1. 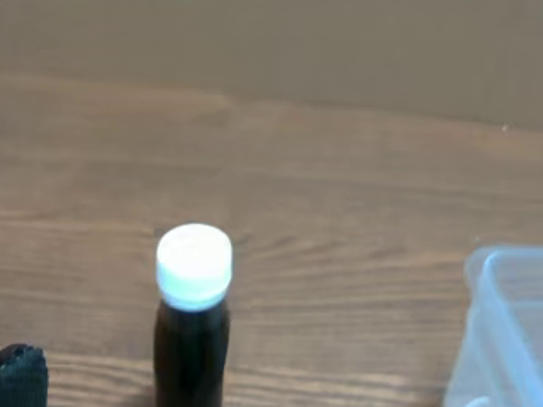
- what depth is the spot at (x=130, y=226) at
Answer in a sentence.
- It's 40.8 cm away.
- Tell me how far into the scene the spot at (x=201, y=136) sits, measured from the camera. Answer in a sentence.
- That's 52.8 cm.
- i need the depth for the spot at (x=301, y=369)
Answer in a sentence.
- It's 31.5 cm away.
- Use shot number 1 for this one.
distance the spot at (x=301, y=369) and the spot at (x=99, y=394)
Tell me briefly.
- Around 10.8 cm, point to point.
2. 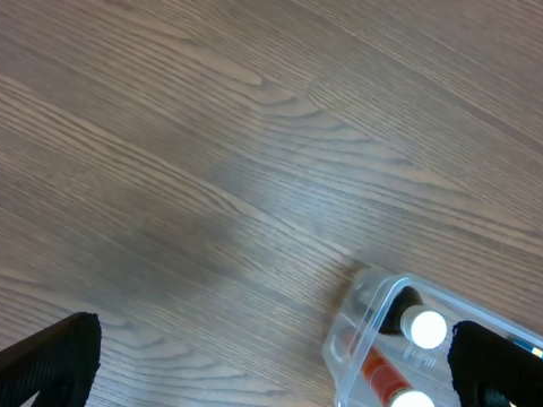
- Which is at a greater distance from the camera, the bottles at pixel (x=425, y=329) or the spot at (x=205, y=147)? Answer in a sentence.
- My answer is the spot at (x=205, y=147).
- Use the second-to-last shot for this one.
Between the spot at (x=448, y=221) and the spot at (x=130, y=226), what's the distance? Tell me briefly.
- About 25.1 cm, straight-line.
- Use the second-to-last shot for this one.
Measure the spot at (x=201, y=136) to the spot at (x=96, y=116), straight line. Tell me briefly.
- Looks like 10.7 cm.
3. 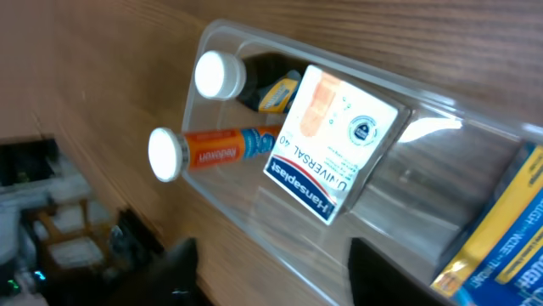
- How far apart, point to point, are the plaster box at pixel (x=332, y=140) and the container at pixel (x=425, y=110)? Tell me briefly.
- Roughly 7.4 cm.
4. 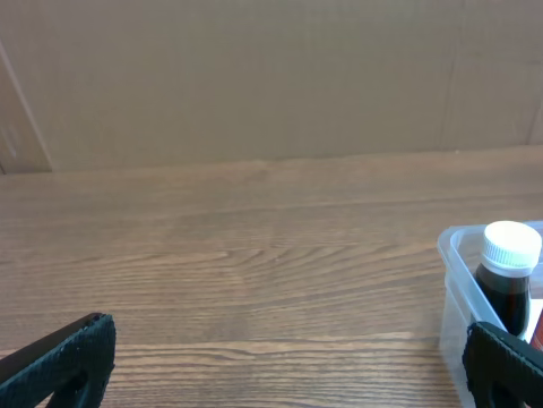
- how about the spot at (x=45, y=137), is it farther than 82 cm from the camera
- Nope
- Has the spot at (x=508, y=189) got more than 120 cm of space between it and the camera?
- Nope
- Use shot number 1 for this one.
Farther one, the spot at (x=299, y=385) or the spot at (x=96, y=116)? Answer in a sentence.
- It would be the spot at (x=96, y=116).
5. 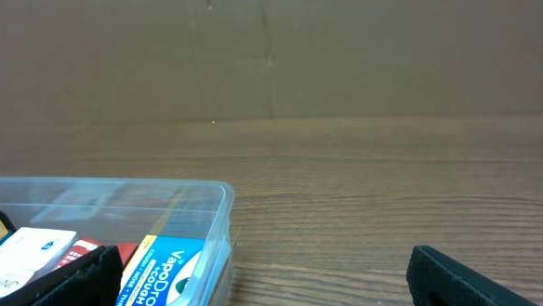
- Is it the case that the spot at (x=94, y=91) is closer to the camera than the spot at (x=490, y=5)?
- Nope
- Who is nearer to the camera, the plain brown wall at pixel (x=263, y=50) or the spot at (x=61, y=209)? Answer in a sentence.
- The spot at (x=61, y=209) sits closer.
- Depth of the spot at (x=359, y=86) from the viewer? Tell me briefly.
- 58.6 cm or so.
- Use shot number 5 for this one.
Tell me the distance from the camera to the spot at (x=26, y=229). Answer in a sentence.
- It's about 32.4 cm away.
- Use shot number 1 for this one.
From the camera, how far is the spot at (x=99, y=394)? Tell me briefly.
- Close to 29.3 cm.
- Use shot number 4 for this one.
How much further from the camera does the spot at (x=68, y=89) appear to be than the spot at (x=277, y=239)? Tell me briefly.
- by 16.1 cm
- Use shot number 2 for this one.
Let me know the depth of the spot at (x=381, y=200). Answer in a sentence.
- That's 39.8 cm.
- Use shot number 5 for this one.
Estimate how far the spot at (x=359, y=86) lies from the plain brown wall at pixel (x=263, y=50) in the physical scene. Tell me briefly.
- Around 19.6 cm, point to point.
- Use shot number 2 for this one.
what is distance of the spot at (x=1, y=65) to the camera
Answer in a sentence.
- The depth is 34.9 cm.
